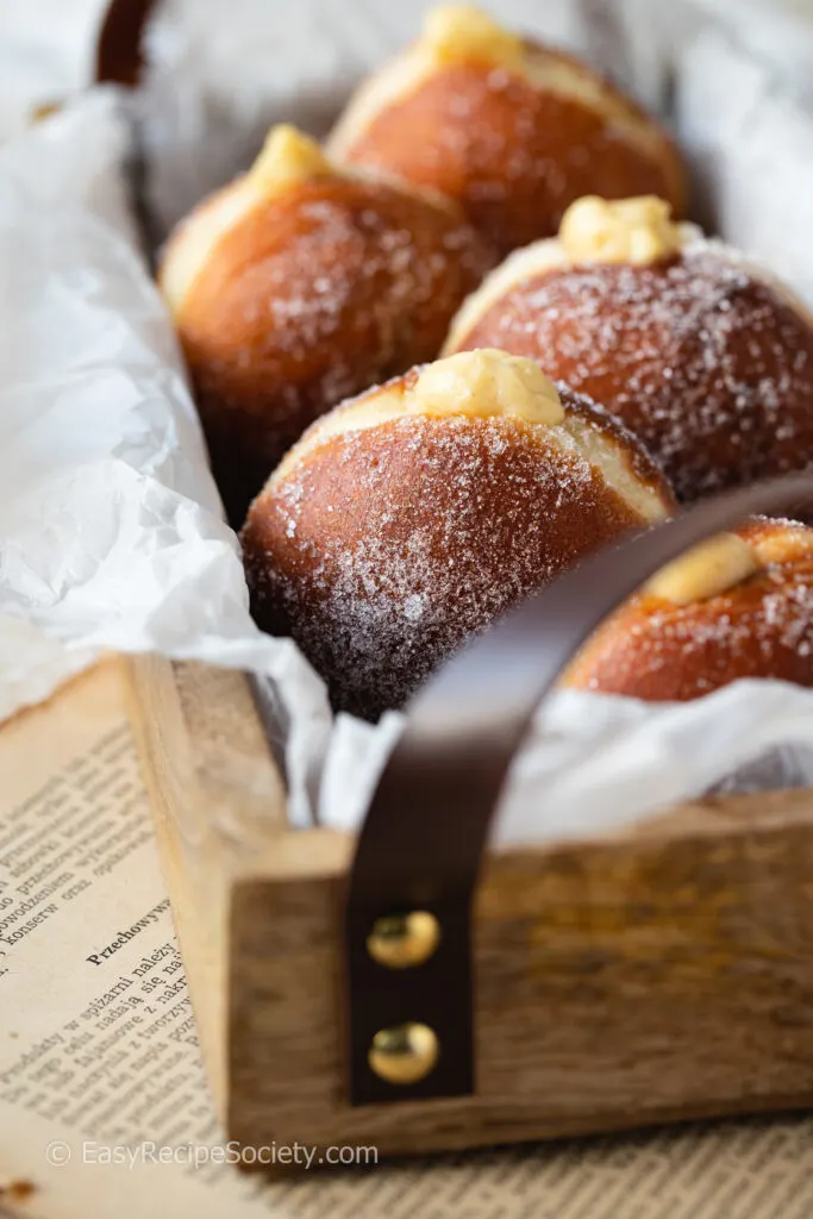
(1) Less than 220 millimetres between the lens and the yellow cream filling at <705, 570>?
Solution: no
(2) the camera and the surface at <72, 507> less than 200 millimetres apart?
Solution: no
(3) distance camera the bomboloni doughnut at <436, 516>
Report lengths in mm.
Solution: around 442 millimetres
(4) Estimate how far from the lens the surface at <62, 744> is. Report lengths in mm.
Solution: around 549 millimetres
